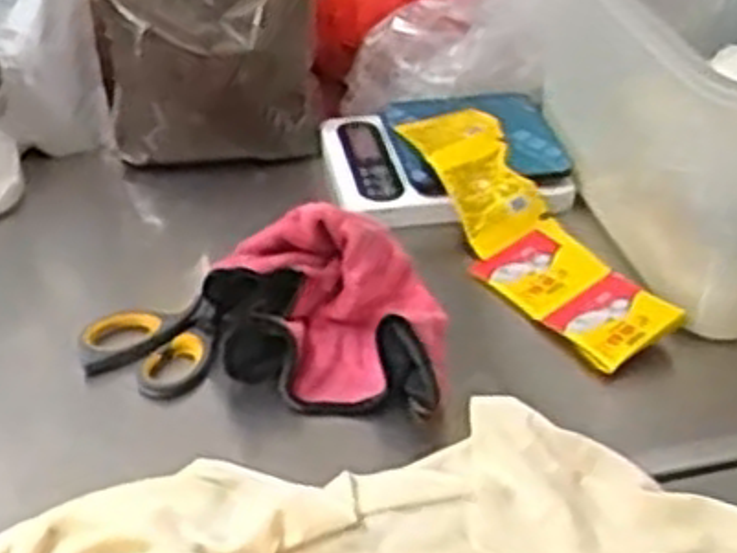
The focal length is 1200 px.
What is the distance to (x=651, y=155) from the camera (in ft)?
2.894

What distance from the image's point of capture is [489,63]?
37.88 inches

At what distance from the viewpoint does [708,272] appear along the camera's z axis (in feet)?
2.435

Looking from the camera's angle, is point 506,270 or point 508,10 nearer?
point 506,270

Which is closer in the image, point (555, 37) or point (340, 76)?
point (555, 37)

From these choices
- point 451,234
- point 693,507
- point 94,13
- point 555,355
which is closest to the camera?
point 693,507

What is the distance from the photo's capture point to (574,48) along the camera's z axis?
922 mm

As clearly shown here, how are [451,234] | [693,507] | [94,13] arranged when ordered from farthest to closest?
[94,13] → [451,234] → [693,507]

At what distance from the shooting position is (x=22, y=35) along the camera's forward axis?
896 millimetres

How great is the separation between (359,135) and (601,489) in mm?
390

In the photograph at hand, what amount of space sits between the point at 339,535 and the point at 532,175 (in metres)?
0.346

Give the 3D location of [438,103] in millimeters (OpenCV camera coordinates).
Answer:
(54, -134, 943)

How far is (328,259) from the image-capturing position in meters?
0.767

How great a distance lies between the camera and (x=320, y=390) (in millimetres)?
727

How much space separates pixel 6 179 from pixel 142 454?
0.294 meters

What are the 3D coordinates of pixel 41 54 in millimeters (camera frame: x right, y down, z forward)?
(-247, -168, 905)

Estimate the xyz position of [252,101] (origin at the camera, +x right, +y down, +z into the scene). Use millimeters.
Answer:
(-89, -134, 928)

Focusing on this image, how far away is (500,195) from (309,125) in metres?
0.177

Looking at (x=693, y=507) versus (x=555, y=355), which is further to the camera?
(x=555, y=355)

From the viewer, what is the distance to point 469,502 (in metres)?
0.652

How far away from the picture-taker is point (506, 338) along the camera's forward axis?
77.9 cm

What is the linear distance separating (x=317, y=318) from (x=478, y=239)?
13.9 centimetres

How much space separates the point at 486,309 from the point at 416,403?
11.1 cm
